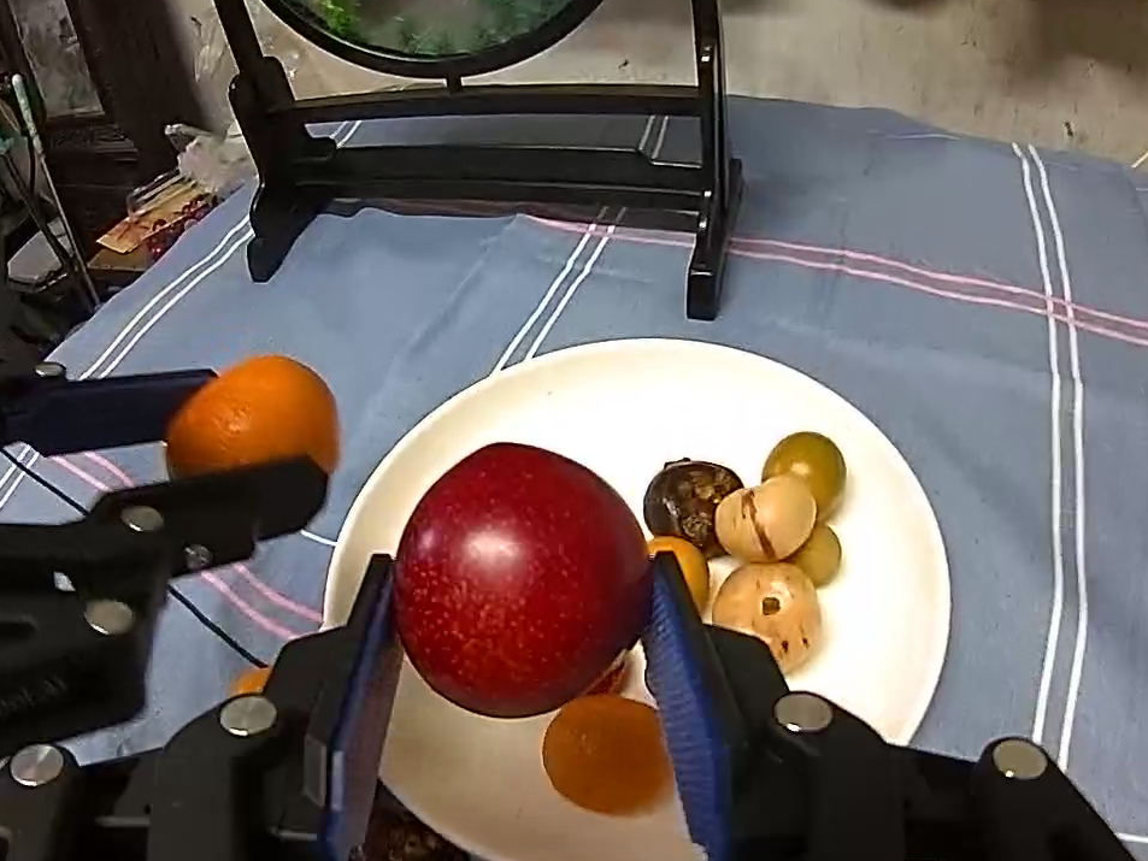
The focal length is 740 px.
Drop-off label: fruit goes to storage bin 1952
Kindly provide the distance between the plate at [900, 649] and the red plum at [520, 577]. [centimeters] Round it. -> Roughly 22 centimetres
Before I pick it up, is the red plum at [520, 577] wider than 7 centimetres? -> No
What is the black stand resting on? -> A blue striped cloth
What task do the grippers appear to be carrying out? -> They appear to be picking up or placing round fruits at a plate.
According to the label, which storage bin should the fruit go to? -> The fruit should go to storage bin 1952.
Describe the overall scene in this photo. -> A gripper with blue-lined jaws holds a shiny dark red fruit above a white plate that has several small round fruits or fruit-like items on it. Another black gripper on the left holds an orange fruit. The plate sits on a blue cloth with white and pink stripes, and a black stand with a round panel is behind it.
